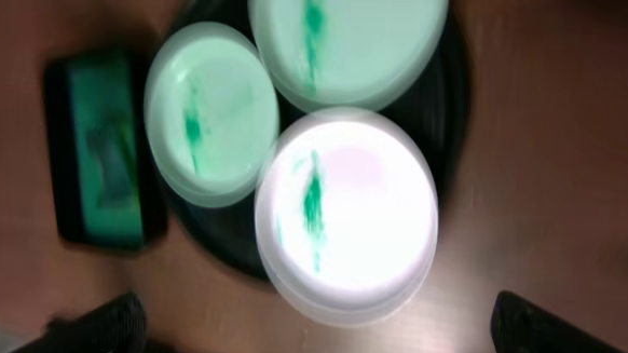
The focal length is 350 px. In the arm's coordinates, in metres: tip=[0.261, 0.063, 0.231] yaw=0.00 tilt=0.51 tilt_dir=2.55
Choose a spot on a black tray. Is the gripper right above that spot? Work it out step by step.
Black tray: at (429, 111)
Where the gripper would land: (424, 200)
Gap right in the image ≈ -0.003 m
Gap up in the image ≈ 0.072 m
Image right, in the arm's axes = (cos(yaw), sin(yaw)) = (cos(0.00), sin(0.00)) = (1.000, 0.000)
Image up, in the arm's axes = (-sin(yaw), cos(yaw)) = (0.000, 1.000)
Move = gap right * image right + gap up * image up = -0.003 * (1.000, 0.000) + 0.072 * (0.000, 1.000) = (-0.003, 0.072) m
Target = tip + move = (0.261, 0.063) + (-0.003, 0.072) = (0.258, 0.135) m
Length of the move = sqrt((-0.003)^2 + 0.072^2) = 0.072 m
Lined up (within 0.02 m)? 0.072 >= 0.02, so no
